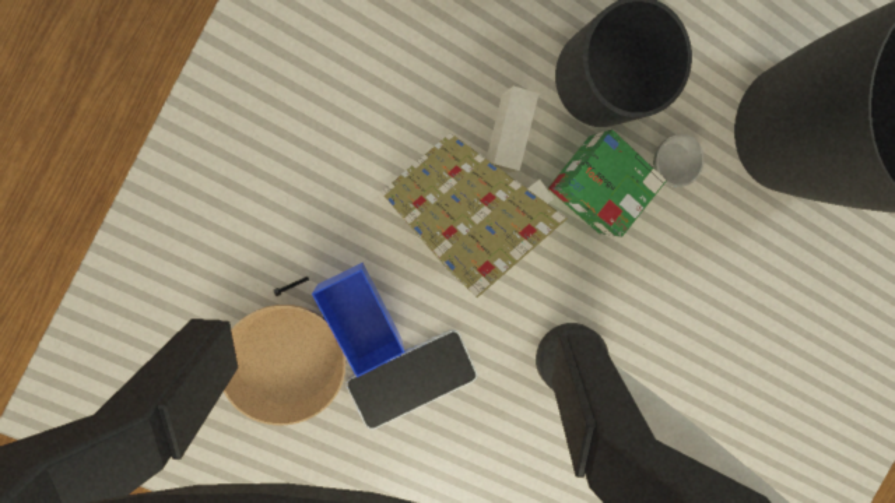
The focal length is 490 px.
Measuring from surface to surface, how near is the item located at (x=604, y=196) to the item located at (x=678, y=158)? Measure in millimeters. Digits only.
17
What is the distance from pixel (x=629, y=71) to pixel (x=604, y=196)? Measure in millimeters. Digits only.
168
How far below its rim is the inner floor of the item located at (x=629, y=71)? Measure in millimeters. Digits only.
78
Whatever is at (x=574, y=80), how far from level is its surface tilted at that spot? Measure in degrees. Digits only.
89
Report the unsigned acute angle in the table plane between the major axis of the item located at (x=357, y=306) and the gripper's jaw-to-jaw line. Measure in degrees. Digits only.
62
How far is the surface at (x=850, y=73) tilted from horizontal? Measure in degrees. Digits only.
88
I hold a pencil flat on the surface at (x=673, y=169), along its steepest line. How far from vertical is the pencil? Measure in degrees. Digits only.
90
